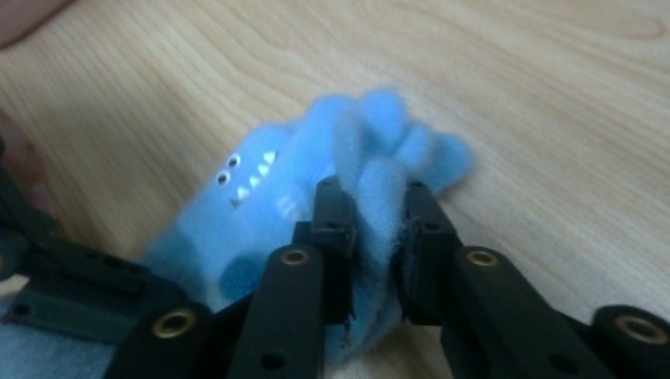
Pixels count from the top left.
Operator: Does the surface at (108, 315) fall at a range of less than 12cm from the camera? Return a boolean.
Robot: true
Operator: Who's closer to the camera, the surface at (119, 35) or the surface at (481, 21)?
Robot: surface at (481, 21)
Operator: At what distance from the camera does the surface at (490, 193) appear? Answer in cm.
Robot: 11.3
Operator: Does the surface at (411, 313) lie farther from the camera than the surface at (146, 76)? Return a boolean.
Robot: false
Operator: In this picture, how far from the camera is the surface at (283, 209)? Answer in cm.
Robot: 9.3
